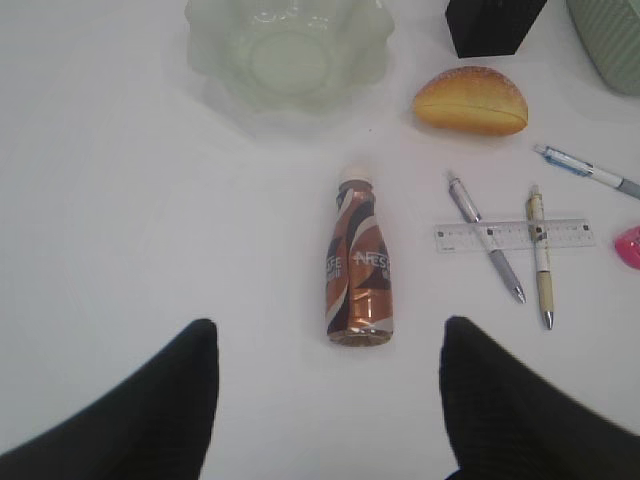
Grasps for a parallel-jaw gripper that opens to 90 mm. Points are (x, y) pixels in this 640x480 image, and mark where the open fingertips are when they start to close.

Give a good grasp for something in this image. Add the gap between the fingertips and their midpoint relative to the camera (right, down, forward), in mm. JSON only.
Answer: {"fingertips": [[313, 249], [393, 251]], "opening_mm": 74, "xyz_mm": [31, 25, 449]}

